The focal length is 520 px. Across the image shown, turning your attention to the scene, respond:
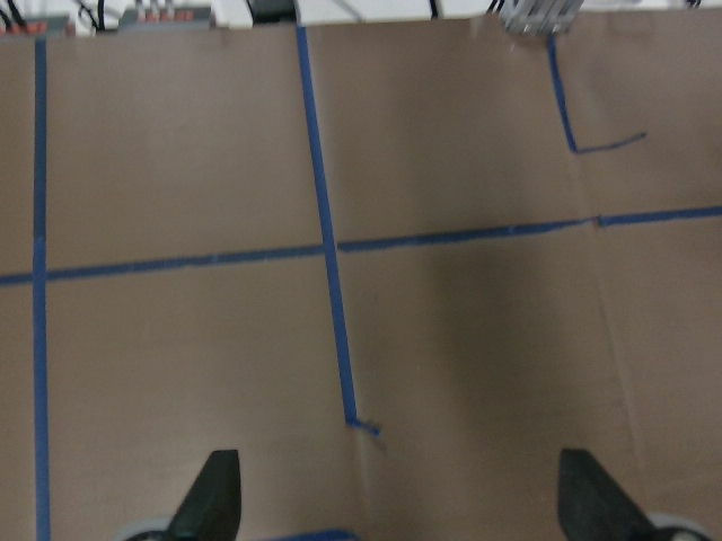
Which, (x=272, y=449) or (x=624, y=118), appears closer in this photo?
(x=272, y=449)

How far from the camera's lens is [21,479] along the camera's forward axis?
1.296 feet

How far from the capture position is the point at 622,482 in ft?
1.43

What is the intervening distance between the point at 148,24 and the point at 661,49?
1.707 ft

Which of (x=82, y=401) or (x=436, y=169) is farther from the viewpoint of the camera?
(x=436, y=169)

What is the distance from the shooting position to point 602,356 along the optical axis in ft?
1.50

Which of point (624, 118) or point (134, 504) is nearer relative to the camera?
point (134, 504)

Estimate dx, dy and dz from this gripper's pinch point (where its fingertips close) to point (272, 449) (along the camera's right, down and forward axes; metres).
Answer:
(-0.085, 0.083, 0.256)

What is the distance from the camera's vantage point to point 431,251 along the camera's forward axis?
46.6 centimetres

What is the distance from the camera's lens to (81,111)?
46.6 centimetres

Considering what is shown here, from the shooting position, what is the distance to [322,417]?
1.393 feet

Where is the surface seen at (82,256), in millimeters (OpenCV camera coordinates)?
(-235, -14, 437)

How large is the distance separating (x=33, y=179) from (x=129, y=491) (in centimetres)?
27.3

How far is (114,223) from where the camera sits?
446 millimetres

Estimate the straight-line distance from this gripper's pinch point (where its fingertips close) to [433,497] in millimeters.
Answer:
290

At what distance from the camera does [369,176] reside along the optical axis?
0.48 m

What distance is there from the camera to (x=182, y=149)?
466mm

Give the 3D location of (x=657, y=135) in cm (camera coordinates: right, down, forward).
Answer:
(29.0, -13.6, 51.7)

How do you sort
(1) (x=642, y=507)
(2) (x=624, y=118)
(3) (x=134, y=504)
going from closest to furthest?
(3) (x=134, y=504), (1) (x=642, y=507), (2) (x=624, y=118)

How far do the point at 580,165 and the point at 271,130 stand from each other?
0.964ft

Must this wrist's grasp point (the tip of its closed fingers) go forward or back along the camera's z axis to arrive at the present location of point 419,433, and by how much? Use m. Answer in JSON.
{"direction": "forward", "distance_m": 0.269}

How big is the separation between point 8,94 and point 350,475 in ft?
1.46

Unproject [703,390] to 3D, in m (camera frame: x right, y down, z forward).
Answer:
(0.300, 0.104, 0.461)

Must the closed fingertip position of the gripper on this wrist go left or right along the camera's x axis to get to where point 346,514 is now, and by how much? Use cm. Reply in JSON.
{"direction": "left", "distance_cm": 2.6}

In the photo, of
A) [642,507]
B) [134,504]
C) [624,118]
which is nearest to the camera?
[134,504]

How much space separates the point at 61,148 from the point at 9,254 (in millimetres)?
101

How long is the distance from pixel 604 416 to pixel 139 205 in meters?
0.44
